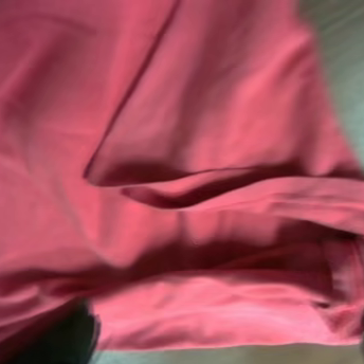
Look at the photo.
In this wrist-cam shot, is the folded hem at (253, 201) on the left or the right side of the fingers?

For the folded hem at (253, 201), it's right.

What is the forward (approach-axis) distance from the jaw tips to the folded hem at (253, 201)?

138 millimetres more.

